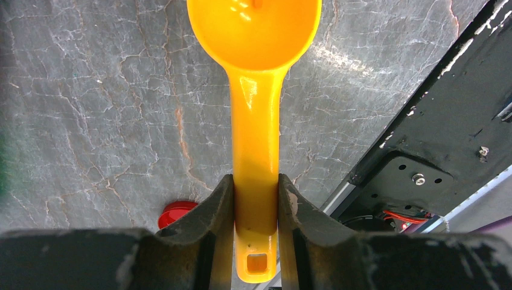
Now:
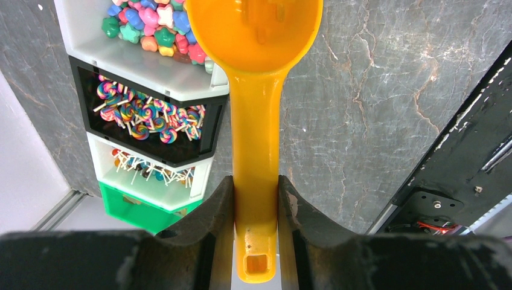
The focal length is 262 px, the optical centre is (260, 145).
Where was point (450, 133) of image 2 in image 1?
[475, 36]
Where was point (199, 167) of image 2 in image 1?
out of view
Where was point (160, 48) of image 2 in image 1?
out of view
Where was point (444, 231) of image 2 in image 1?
[414, 225]
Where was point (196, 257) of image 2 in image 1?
on the gripper
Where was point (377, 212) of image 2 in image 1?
[322, 198]
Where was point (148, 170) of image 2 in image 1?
out of view
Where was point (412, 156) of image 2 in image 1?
[399, 88]
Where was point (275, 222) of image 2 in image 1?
moved
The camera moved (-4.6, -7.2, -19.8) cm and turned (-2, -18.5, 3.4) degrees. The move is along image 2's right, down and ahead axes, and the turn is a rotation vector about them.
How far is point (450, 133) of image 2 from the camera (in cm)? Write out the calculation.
Match in image 1: (475, 36)
Lens distortion: small
Without the rotation = (475, 36) rotated by (2, 18.5, -3.4) degrees = (673, -49)
Parallax in x = 673 − 450 = 223 px
Pixels from centre = 673 − 260 = 413 px
Depth = (focal length × move right − pixels from centre × move ahead) ÷ parallax = (262 × (-4.6) − 413 × (-19.8)) ÷ 223 = (-1205.2 − (-8177.4)) ÷ 223 = 6972.2 ÷ 223 = 31.3 cm
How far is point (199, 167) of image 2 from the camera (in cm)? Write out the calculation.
Match in image 1: out of view, so can't triangulate
Estimated depth ≈ 41.6 cm
